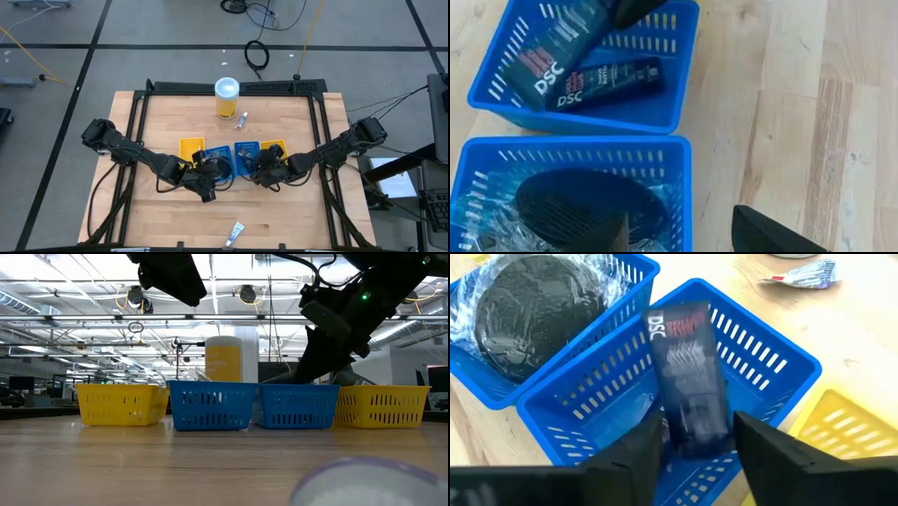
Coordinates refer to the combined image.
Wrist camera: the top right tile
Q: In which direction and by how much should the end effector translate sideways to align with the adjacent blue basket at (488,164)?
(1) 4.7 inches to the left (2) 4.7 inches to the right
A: (1)
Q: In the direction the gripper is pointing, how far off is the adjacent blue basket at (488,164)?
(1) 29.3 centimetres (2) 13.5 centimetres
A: (2)
